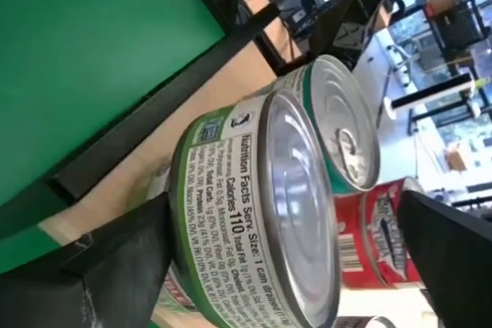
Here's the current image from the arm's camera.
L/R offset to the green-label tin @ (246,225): left: 1.6 cm
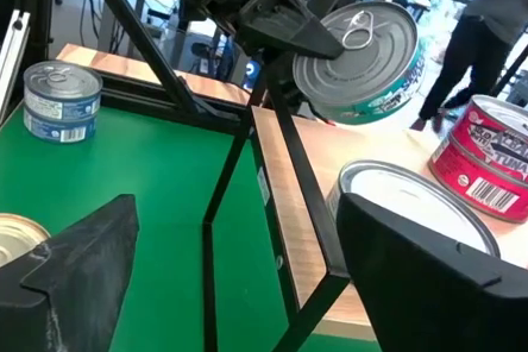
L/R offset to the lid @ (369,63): right: 9.6 cm
